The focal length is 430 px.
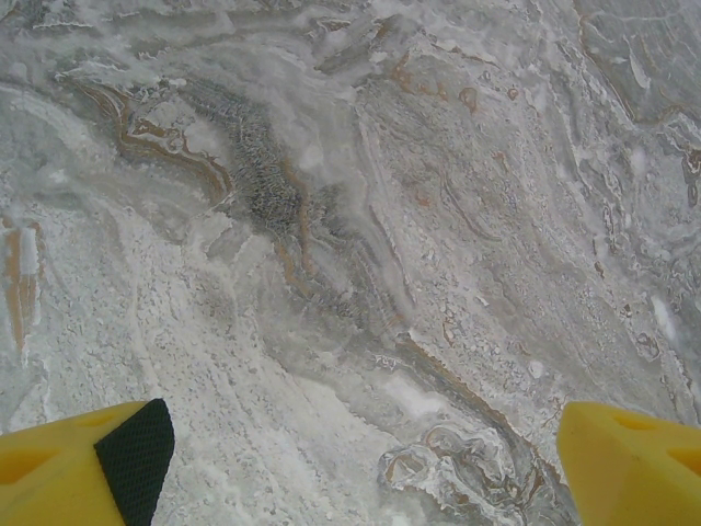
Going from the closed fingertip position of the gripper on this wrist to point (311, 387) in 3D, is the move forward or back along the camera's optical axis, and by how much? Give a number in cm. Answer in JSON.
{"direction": "forward", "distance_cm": 11.7}

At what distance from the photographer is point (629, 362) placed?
278mm

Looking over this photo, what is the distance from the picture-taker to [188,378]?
19.3 centimetres

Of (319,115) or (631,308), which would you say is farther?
(631,308)

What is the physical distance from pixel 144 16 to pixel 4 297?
0.143m

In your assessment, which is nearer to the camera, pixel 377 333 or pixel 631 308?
pixel 377 333

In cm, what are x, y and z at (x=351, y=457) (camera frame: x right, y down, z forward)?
(-0.2, 9.6, 21.2)

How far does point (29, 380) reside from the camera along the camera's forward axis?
0.569 feet

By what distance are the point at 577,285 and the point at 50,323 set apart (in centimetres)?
28.5

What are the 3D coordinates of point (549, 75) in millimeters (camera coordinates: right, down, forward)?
(130, -126, 286)

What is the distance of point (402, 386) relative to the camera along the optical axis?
0.225 m

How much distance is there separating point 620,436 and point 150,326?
18.1 centimetres

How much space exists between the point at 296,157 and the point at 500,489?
212 mm

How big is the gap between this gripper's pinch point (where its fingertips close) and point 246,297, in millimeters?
126

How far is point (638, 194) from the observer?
29.9 cm

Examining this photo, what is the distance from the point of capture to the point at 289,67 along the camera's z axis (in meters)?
0.227

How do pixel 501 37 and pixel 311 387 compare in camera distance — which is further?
pixel 501 37

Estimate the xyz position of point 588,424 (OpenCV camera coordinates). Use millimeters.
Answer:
(44, 30, 80)

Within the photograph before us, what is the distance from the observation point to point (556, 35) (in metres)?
0.293

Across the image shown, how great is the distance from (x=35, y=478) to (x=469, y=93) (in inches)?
10.58

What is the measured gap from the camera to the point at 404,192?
0.240 meters

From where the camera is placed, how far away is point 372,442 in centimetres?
21.7

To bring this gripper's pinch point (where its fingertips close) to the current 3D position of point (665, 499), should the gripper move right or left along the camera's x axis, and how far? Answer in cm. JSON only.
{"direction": "right", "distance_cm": 4.3}

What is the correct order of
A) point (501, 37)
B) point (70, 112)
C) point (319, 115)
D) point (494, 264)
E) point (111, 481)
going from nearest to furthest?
point (111, 481) < point (70, 112) < point (319, 115) < point (494, 264) < point (501, 37)

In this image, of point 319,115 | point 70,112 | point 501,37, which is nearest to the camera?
point 70,112

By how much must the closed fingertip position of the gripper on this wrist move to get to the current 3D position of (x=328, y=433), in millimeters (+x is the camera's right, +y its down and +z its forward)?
(-15, 48, 117)

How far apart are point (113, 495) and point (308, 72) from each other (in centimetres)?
21.2
